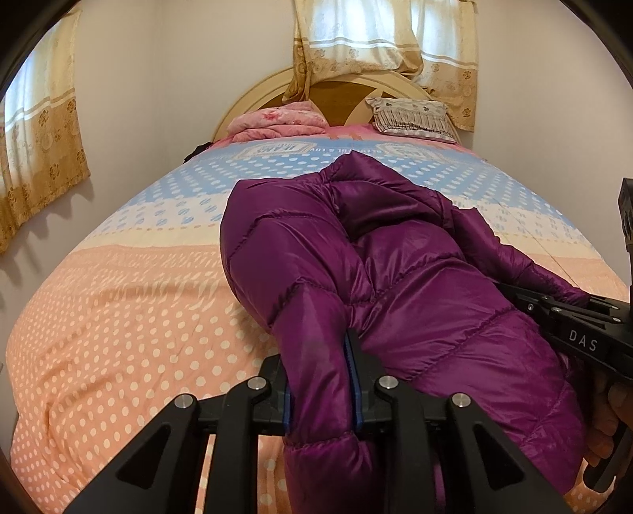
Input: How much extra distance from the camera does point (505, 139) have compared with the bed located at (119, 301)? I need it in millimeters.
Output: 1107
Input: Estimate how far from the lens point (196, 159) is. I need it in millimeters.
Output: 956
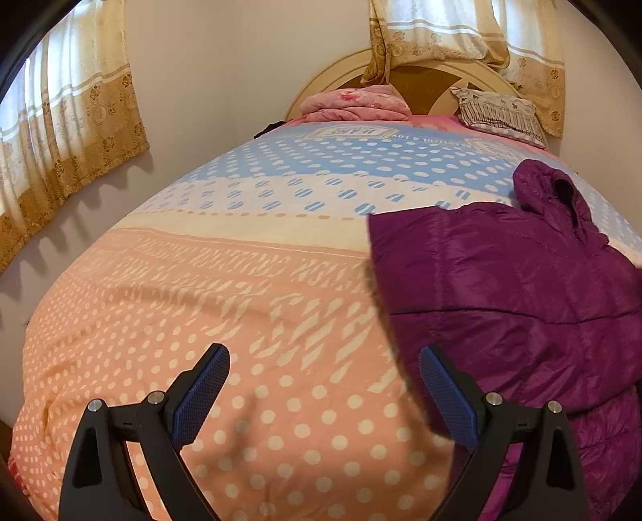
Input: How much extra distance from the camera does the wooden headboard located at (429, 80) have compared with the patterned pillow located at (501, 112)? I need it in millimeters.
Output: 193
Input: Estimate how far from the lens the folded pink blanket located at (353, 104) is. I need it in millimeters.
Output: 1027
